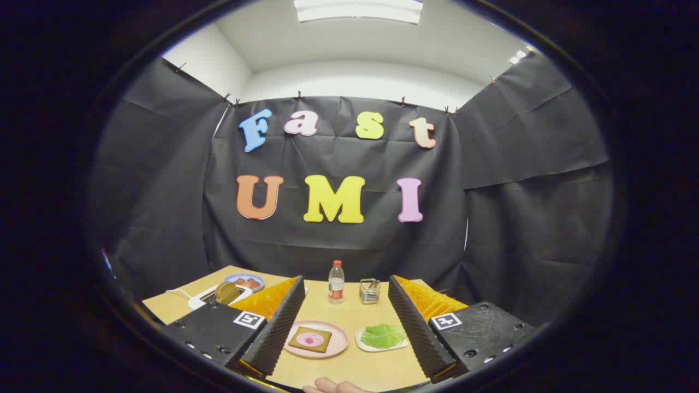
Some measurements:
Depth of the point at <442, 96> from the viewer? Measure in m. Answer in JSON.
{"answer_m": 1.168}

Which would the camera see as farther away: the point at <365, 113> or the point at <333, 329>? Answer in JSON.
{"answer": "point at <365, 113>"}

How far is the point at <328, 188> from me, looking through this camera? Measure in m. Answer in JSON.
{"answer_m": 1.025}

